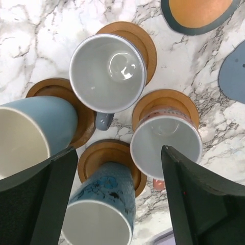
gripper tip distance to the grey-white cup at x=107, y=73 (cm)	13.3
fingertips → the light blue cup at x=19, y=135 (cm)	14.0
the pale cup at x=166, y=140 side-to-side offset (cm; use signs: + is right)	5.8
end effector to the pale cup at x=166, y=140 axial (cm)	7.3
